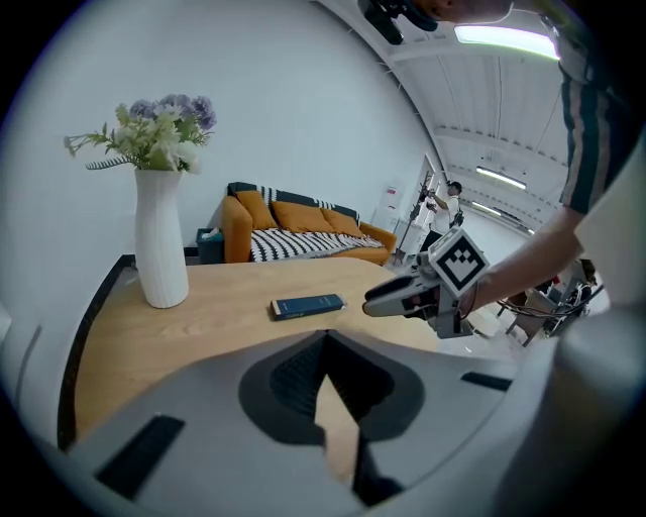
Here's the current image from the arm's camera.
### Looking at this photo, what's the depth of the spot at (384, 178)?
approx. 6.7 feet

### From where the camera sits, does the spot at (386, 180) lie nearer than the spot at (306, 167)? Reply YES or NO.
NO

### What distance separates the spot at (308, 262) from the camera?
approx. 1.9 feet

